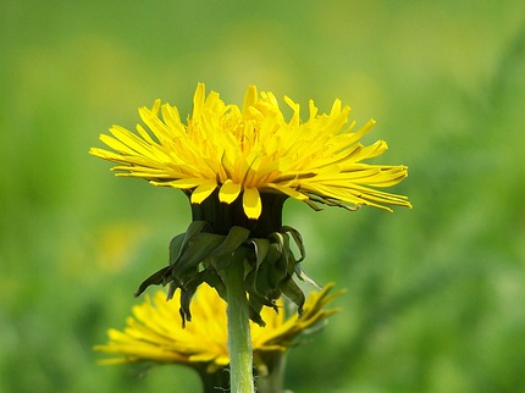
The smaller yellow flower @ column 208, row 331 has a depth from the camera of 29.5 cm.
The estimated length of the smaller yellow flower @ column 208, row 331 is 3.7 cm.
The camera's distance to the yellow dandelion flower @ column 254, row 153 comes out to 26.0 cm.
